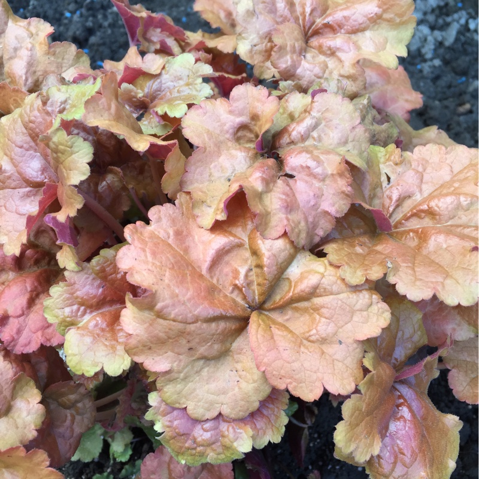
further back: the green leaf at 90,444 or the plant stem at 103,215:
The green leaf.
